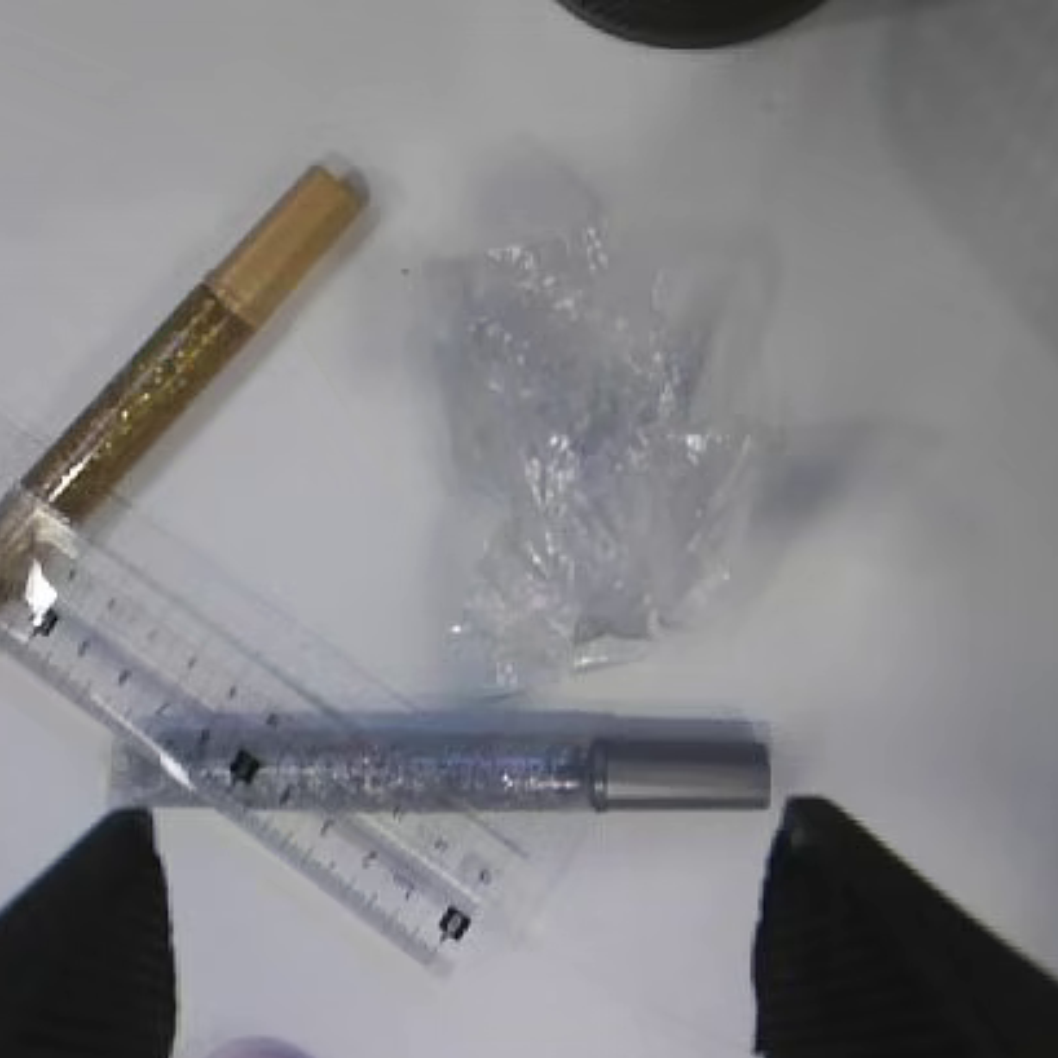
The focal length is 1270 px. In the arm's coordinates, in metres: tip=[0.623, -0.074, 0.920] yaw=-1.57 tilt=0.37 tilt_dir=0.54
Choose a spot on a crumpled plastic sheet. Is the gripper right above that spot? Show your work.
Crumpled plastic sheet: pixel (588, 453)
Spot straight below the gripper: (574, 629)
Offset right in the picture ≈ 0.002 m
Offset up in the picture ≈ 0.034 m
Picture right, in the arm's axes = (cos(yaw), sin(yaw)) = (cos(-1.57), sin(-1.57)) = (0.001, -1.000)
Picture up, in the arm's axes = (-sin(yaw), cos(yaw)) = (1.000, 0.001)
Move = offset right × picture right + offset up × picture up = 0.002 × (0.001, -1.000) + 0.034 × (1.000, 0.001) = (0.034, -0.002) m
New position = tip + move = (0.623, -0.074) + (0.034, -0.002) = (0.657, -0.076) m
Length of the move = √(0.034² + (-0.002)²) = 0.034 m
Lined up (within 0.02 m)? 0.034 ≥ 0.02, so no
